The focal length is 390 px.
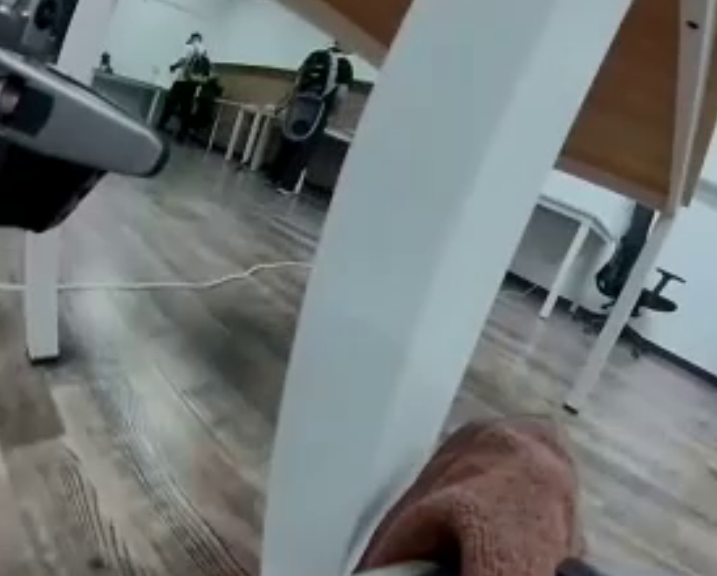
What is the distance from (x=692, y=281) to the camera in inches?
90.67

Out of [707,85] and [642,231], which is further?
[642,231]

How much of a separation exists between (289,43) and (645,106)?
603.7 cm

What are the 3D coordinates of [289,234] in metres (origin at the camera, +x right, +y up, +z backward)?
(-0.366, 0.281, -2.225)

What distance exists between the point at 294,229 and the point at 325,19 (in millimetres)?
1615

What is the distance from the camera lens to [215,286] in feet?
4.043

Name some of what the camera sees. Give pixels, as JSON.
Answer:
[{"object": "cloth", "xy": [495, 551]}, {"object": "leg", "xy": [467, 137]}]

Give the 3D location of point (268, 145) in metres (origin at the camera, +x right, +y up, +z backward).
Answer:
(-1.192, 1.796, -5.323)

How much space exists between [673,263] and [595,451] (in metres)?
2.483

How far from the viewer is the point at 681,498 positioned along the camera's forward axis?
0.659 m

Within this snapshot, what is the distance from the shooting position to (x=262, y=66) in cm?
589.9

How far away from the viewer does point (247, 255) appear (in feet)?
5.336

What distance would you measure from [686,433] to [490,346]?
882 millimetres

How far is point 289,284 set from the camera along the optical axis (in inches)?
56.88

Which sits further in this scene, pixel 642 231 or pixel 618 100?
pixel 642 231

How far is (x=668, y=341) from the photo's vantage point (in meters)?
2.417

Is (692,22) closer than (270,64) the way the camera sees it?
Yes

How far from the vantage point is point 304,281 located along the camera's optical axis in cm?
152.5
